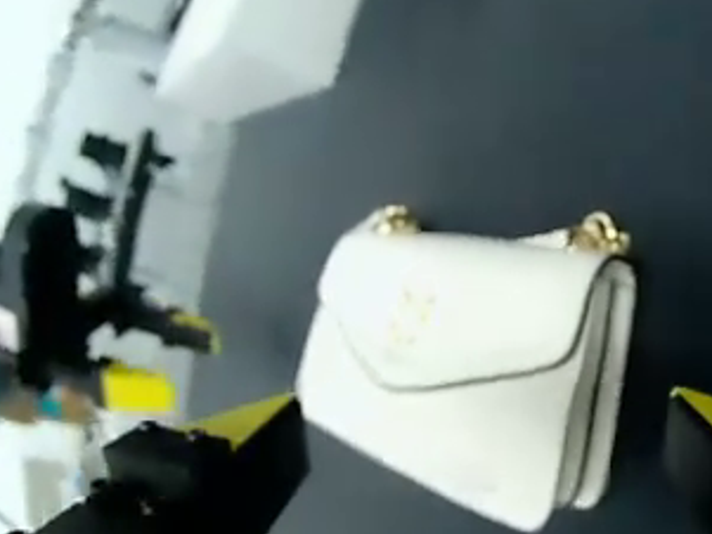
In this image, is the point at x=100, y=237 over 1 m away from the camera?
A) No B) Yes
B
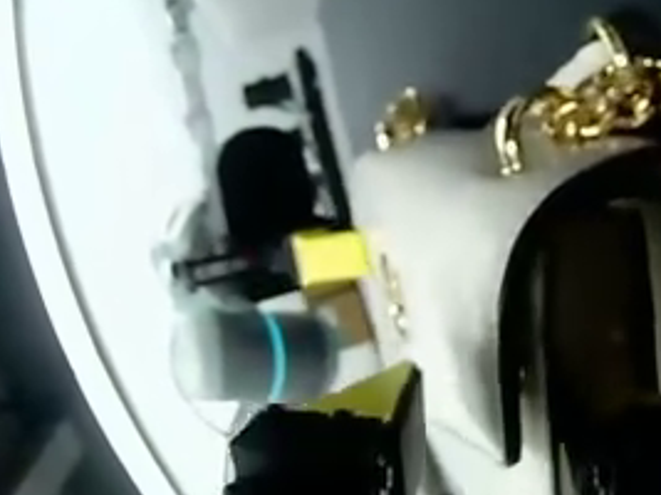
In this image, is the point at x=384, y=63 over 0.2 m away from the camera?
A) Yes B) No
A
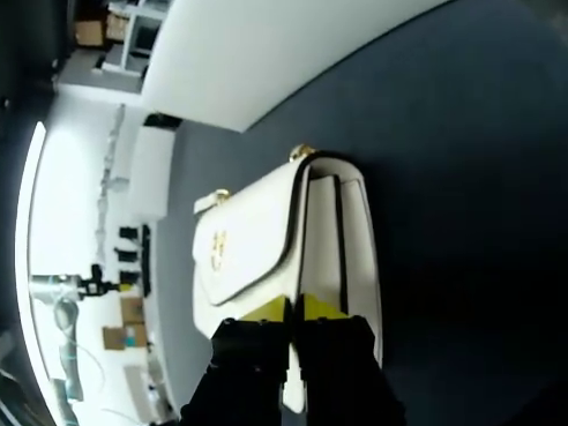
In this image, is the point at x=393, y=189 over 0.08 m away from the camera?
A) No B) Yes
B
